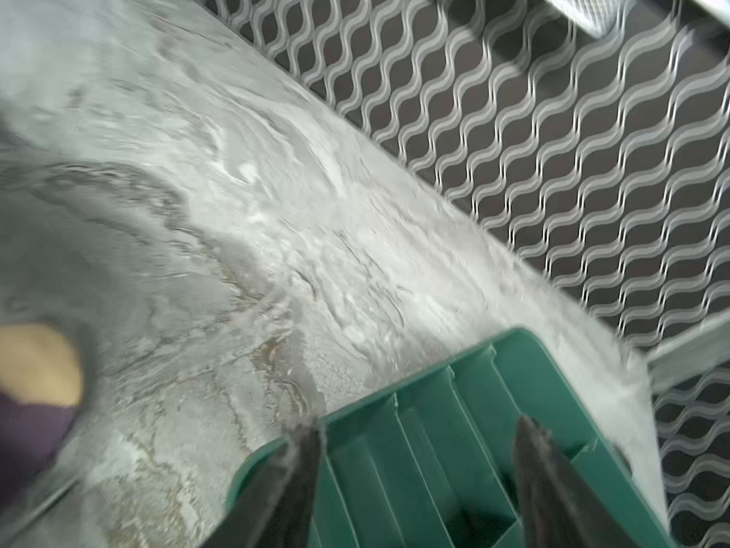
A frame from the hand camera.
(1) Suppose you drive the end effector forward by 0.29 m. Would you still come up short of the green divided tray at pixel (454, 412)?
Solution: no
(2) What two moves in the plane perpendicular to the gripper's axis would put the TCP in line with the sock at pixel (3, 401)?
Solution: The in-plane displacement from the gripper axis to the sock at pixel (3, 401) amounts to 0.254 m to the left and 0.096 m down.
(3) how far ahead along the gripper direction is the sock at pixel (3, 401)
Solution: Around 0.095 m to go.
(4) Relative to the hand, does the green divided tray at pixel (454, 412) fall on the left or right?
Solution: Right for the green divided tray at pixel (454, 412).
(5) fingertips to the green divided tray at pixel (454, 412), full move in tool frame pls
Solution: It's 0.033 m to the right, 0.169 m down and 0.144 m forward.
